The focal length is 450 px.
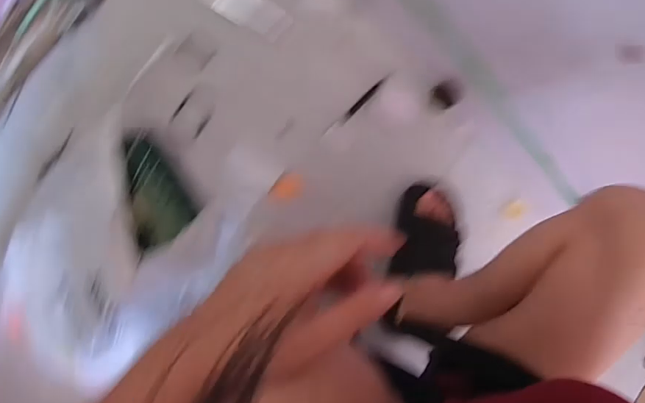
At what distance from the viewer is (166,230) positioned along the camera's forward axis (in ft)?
1.708

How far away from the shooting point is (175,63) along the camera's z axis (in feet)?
1.842

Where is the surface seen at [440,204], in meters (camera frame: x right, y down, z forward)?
(0.180, 0.007, 0.677)

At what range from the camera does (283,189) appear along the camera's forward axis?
0.623m

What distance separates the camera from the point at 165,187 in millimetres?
539

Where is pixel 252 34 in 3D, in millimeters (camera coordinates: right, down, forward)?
(-100, -224, 583)

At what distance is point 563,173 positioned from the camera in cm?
69.8

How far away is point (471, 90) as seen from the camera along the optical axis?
660 millimetres

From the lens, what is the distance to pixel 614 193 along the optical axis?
33.1 centimetres

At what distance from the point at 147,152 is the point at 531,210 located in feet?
2.174

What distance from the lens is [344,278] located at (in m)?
0.262

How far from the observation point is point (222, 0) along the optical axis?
556mm

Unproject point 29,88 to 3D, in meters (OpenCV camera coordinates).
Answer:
(-0.389, -0.128, 0.487)
